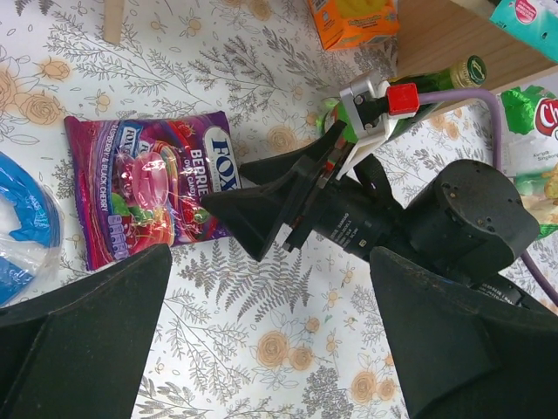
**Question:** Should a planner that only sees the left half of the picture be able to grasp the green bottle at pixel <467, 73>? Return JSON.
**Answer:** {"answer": "no"}

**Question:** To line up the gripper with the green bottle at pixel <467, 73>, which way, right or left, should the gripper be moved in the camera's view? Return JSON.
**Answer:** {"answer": "right"}

